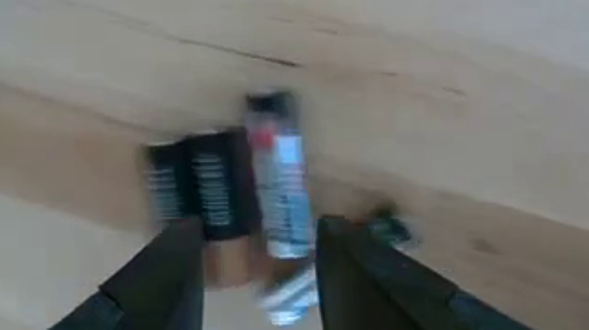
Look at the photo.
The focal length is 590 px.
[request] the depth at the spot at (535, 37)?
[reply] ~175 millimeters
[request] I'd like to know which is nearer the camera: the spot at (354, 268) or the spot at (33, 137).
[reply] the spot at (354, 268)
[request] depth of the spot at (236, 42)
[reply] ~171 millimeters
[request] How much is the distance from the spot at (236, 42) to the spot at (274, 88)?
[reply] ~18 millimeters
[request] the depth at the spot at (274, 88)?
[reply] ~175 millimeters
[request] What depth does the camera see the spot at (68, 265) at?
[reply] ~188 millimeters
